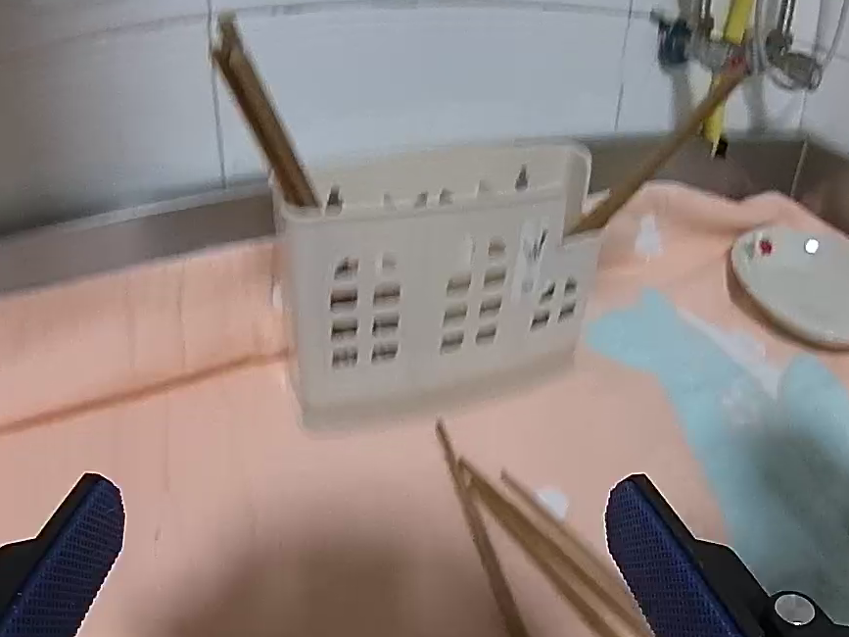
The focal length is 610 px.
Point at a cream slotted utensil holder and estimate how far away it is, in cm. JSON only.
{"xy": [427, 284], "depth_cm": 31.2}
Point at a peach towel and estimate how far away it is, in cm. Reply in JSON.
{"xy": [212, 461], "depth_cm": 33.3}
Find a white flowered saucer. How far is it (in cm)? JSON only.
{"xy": [814, 289], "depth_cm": 46.4}
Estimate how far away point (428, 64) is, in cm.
39.1
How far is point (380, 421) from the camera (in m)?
0.36
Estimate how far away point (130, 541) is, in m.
0.28
